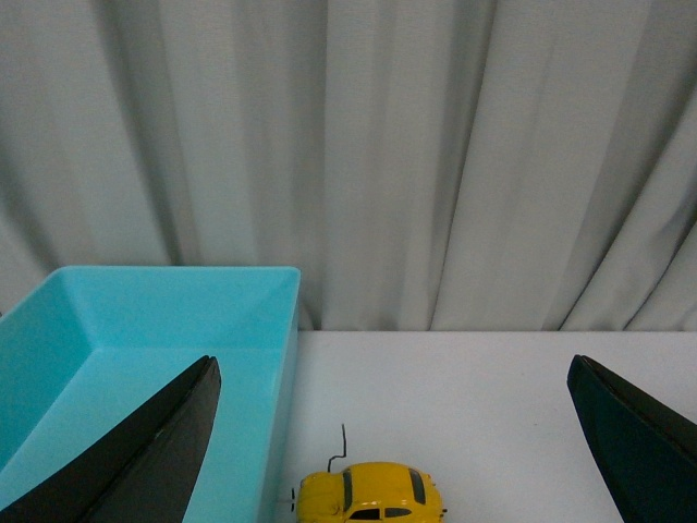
Not the pixel distance, the real one: how far is the surface at <312, 185> from the surface at <624, 107>? Measure in centimeters.
approximately 27.9 cm
Can you tell how far the surface at <263, 196> is from the camera? Measure in centimeters.
approximately 40.6 cm
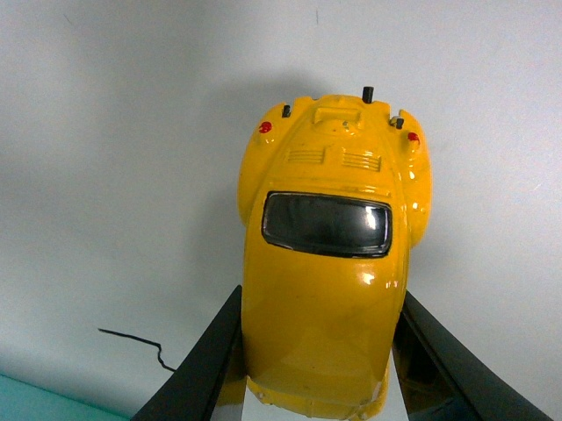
Not the pixel distance, the real one: how far is the surface at <529, 287> from the surface at <187, 394>? Measure in centimeters.
approximately 13.0 cm
Can you tell how far the surface at <342, 404> is from the camera? Measure in centimeters.
approximately 8.1 cm
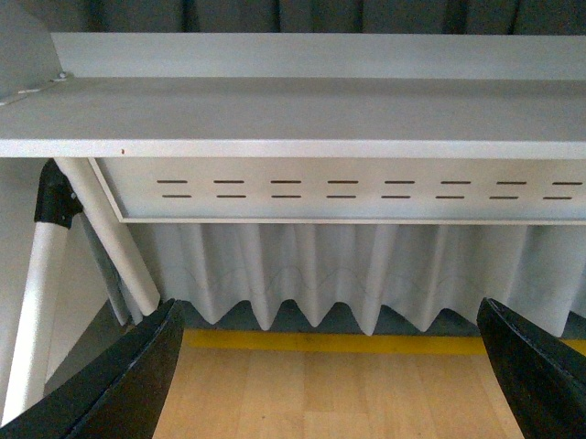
Not the pixel distance, the real one: how far is the surface at <255, 410> from the surface at <105, 314>? Measure in centimeters.
approximately 34.0 cm
Can you tell how far the surface at <105, 314> is from the camera? Measure in centimeters.
approximately 70.4 cm
